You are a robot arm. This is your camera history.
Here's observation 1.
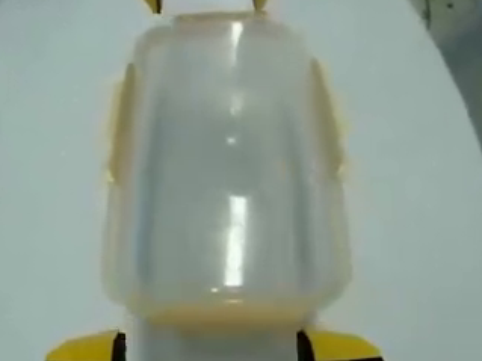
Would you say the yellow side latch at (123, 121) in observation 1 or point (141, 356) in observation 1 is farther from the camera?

the yellow side latch at (123, 121) in observation 1

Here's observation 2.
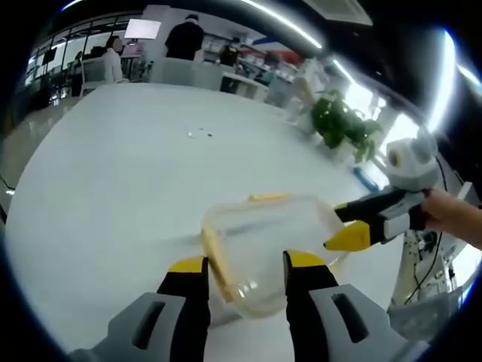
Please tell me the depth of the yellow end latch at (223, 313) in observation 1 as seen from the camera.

Roughly 0.184 meters from the viewpoint.

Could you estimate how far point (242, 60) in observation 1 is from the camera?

The depth is 0.271 meters.

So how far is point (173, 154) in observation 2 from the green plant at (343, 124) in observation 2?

Looks like 0.630 meters.

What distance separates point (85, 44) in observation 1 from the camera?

I'd estimate 0.281 meters.

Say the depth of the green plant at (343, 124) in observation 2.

About 0.547 meters.

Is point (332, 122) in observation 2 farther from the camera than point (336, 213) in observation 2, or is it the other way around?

Point (332, 122) in observation 2 is further.

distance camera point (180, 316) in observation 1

0.182 meters, roughly.

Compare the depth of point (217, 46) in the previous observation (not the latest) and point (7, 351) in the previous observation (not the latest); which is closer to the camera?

point (7, 351) in the previous observation (not the latest)

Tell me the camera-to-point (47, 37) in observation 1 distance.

Approximately 0.290 meters.

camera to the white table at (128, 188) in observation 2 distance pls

The camera is 0.188 meters from the white table at (128, 188) in observation 2.

